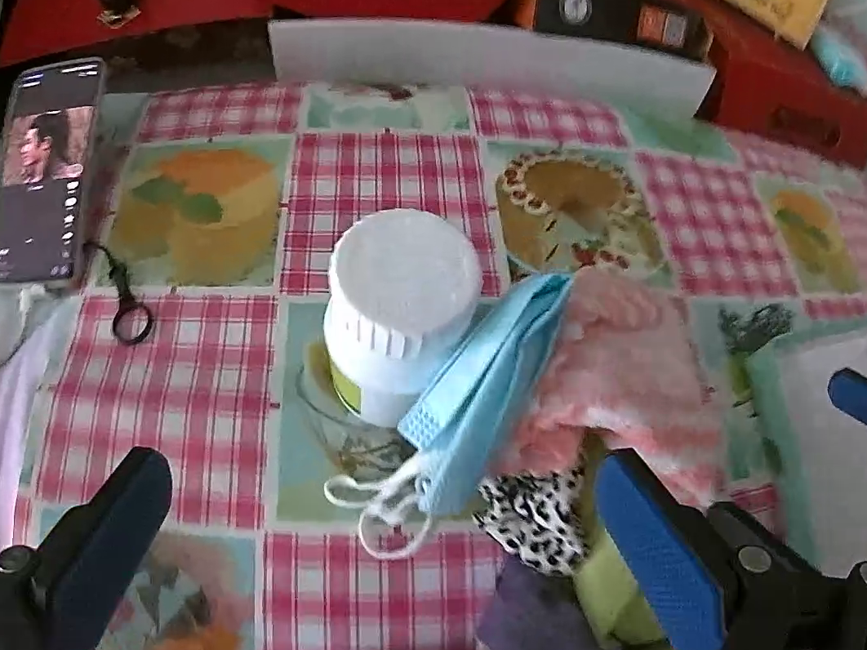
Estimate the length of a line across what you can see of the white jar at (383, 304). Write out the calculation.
Physical span ≈ 4.9 cm
Edge pixels: (329, 264), (449, 353)
Span in pixels = √((449 − 329)² + (353 − 264)²) = 149 px
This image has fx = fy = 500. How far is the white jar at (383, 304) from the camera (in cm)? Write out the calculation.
Distance from the camera = focal length × physical span ÷ span in pixels = 500 × 4.9 ÷ 149 = 16.4 cm
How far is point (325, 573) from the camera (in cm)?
20.3
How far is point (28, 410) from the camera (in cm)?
22.4
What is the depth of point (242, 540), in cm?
20.8
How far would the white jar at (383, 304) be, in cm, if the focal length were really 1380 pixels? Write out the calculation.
Distance from the camera = focal length × physical span ÷ span in pixels = 1380 × 4.9 ÷ 149 = 45.4 cm
